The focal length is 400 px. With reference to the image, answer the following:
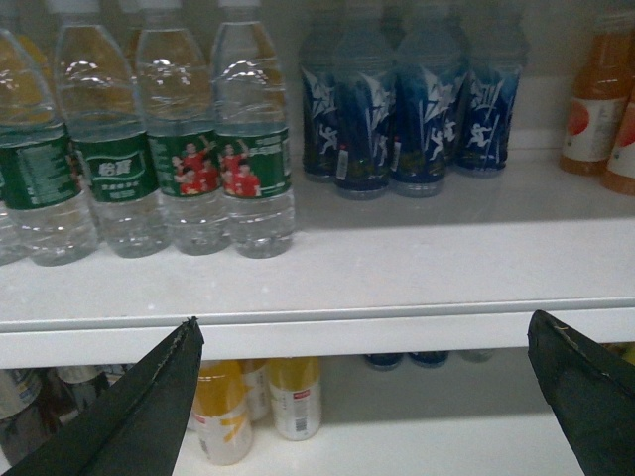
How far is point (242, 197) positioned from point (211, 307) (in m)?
0.097

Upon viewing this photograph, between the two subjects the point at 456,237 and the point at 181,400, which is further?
the point at 456,237

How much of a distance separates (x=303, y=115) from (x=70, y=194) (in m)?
0.294

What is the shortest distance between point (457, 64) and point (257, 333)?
0.357 m

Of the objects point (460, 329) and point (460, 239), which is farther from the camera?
point (460, 239)

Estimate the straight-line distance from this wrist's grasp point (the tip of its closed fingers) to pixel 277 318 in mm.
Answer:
217

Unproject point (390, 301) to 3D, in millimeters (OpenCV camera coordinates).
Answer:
(51, 41, 318)

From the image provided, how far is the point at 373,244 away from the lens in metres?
0.399

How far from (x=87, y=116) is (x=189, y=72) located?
0.088m

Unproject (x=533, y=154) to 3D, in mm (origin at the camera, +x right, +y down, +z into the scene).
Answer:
(311, -145, 592)

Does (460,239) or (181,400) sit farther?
(460,239)

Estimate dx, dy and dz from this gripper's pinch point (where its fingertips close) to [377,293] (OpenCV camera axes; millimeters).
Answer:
(34, 13, 228)

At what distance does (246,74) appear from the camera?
0.304 metres

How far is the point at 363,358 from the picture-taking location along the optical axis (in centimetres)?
65.8

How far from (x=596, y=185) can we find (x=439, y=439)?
1.300 ft

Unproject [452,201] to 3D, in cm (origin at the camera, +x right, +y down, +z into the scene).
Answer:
(15.5, -6.0, 48.5)

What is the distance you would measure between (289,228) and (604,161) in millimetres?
441

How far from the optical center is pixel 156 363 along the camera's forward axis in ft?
0.264

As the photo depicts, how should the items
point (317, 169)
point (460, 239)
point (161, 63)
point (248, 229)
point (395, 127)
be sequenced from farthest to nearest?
point (317, 169)
point (395, 127)
point (460, 239)
point (248, 229)
point (161, 63)

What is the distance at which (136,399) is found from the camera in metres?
0.071

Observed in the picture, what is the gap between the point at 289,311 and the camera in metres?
0.310

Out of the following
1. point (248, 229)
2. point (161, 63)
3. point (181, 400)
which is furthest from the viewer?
point (248, 229)

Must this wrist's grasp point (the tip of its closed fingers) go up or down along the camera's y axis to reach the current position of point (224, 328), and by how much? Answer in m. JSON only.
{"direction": "down", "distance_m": 0.038}

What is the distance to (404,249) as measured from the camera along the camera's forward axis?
0.388 m

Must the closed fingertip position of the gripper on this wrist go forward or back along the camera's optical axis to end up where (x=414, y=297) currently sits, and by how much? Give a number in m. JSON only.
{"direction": "forward", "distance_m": 0.222}

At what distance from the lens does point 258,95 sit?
1.016 feet

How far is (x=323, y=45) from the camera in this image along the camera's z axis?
45.5cm
